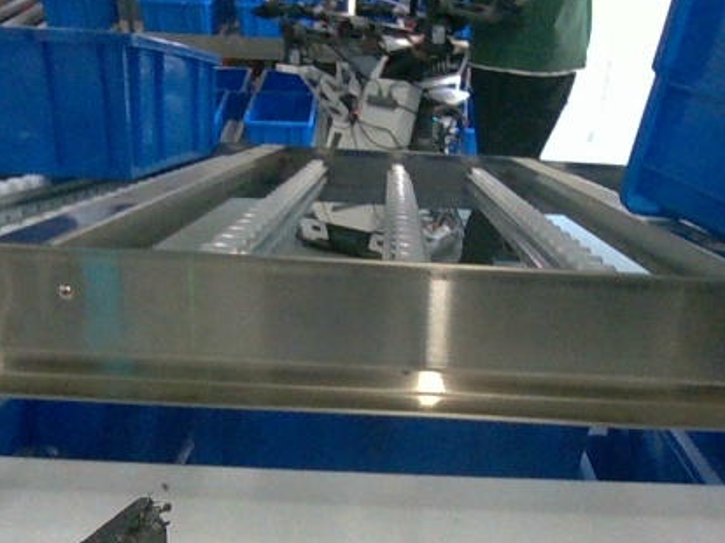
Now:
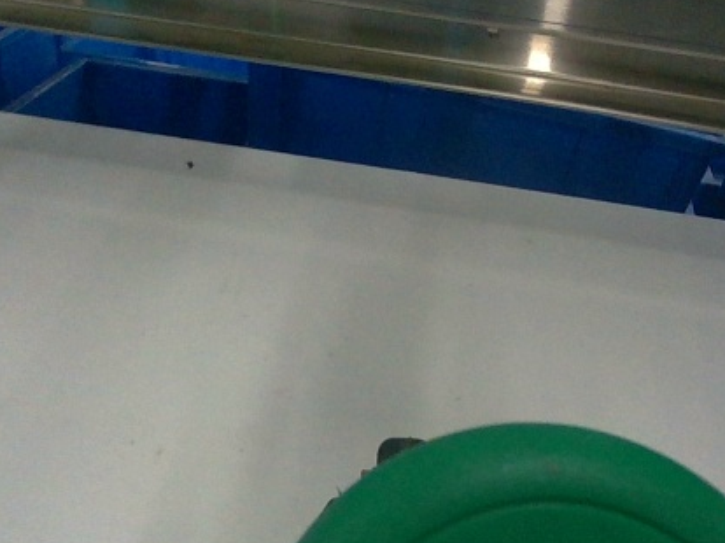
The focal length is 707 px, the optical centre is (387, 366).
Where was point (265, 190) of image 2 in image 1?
[232, 502]
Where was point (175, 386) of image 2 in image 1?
out of view
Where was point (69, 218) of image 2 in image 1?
out of view
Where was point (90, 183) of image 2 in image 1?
[78, 513]
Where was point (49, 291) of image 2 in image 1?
out of view
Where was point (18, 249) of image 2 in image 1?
out of view
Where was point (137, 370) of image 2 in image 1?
out of view
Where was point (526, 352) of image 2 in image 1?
out of view
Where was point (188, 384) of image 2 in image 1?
out of view
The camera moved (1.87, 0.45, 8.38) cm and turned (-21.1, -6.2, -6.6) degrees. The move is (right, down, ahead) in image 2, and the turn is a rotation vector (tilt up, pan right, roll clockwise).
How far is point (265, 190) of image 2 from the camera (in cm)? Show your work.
Same point in image 1: (232, 502)
Lens distortion: small
With the camera's turn undone = (232, 502) rotated by (21.1, 6.2, 6.6) degrees = (312, 225)
Shift in x = 312 - 265 = 47 px
Pixels from centre = 312 - 387 = -75 px
Depth = (focal length · move right - pixels from centre · move ahead) / shift = (707 · 1.87 - (-75) · 8.38) / 47 = (1322.09 - (-628.5)) / 47 = 1950.59 / 47 = 41.5 cm
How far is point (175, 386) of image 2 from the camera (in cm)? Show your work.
Same point in image 1: out of view, so can't triangulate
Depth by eye ≈ 32.4 cm
